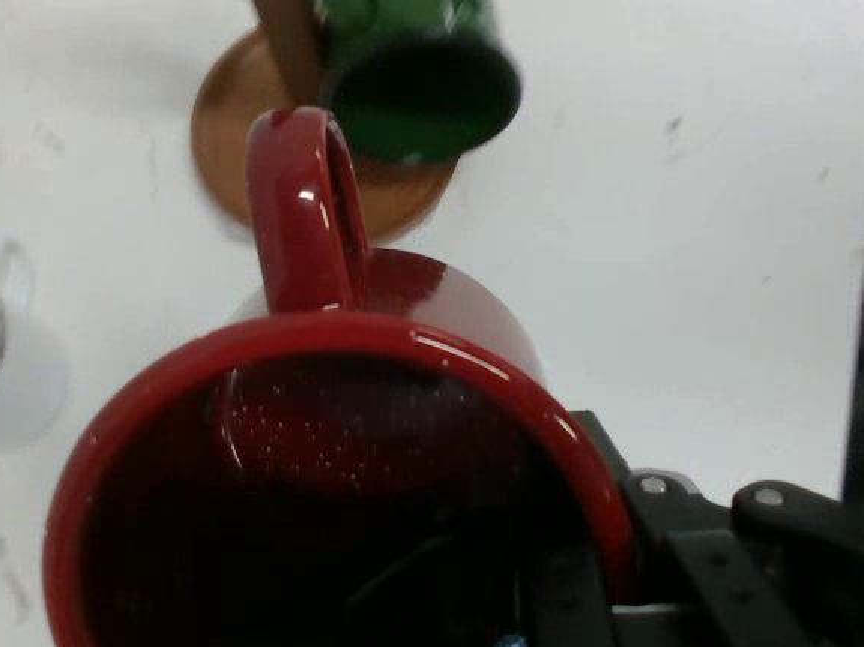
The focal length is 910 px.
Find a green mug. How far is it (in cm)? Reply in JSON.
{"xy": [421, 86], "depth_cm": 39.2}
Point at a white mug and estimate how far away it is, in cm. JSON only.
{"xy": [0, 379], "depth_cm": 40.4}
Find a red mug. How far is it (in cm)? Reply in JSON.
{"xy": [200, 514], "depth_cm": 18.6}
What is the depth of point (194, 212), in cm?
48.9
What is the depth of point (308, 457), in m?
0.200
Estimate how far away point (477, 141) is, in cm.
41.1
